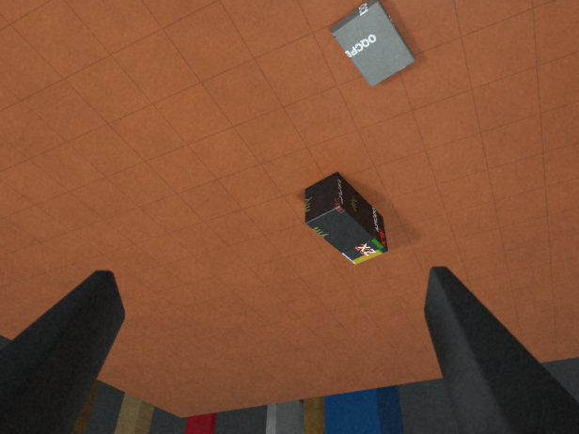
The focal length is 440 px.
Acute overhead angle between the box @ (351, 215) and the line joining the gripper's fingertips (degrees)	54°
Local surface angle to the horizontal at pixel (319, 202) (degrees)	90°
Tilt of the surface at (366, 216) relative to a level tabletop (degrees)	90°
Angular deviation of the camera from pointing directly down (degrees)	49°
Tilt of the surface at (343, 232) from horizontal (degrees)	0°
